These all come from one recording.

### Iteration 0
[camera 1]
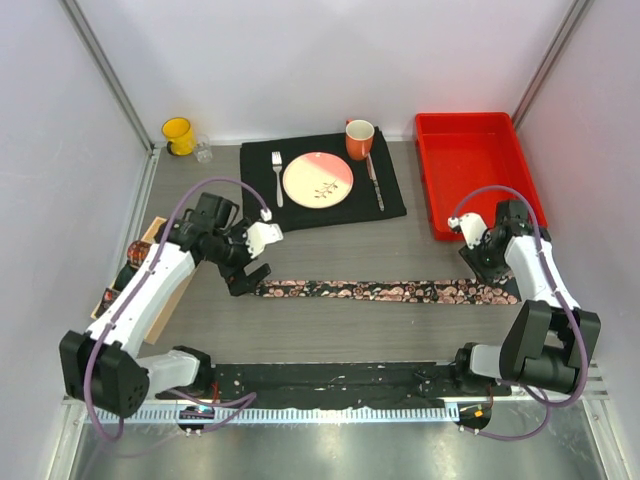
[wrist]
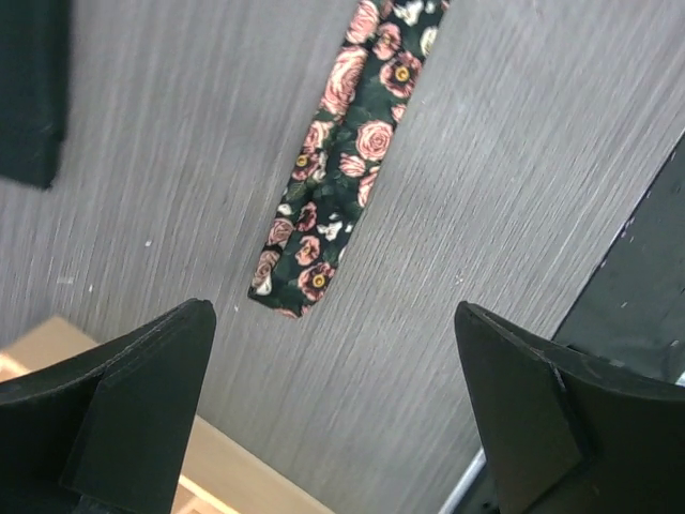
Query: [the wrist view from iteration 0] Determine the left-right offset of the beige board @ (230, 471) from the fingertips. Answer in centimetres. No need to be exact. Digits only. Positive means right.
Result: -8

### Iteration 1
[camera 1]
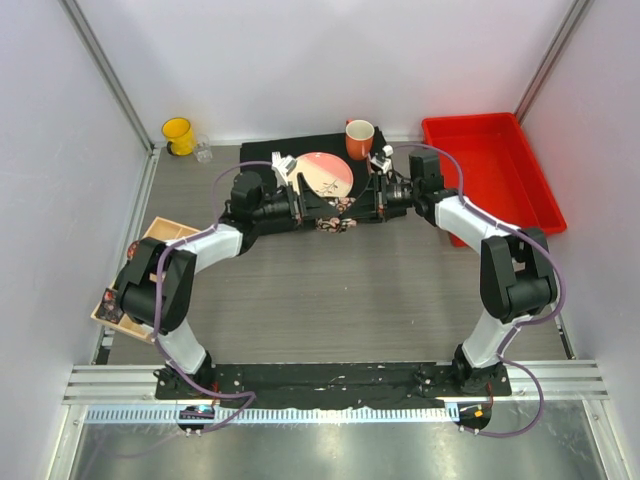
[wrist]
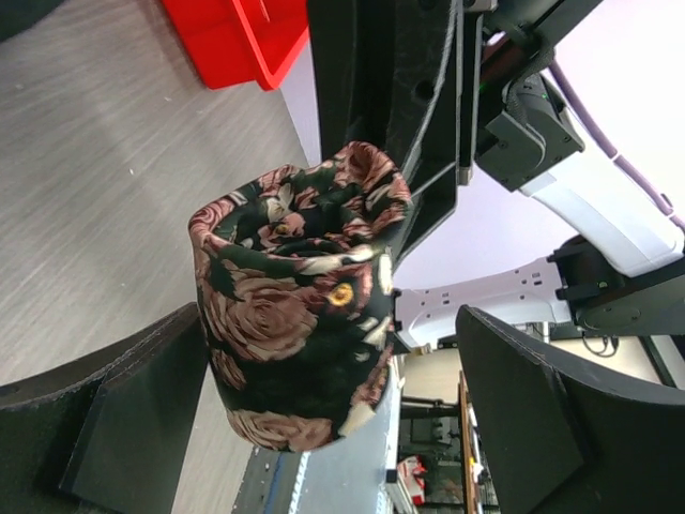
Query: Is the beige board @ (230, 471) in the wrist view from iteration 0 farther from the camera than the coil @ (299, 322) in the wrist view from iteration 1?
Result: Yes.
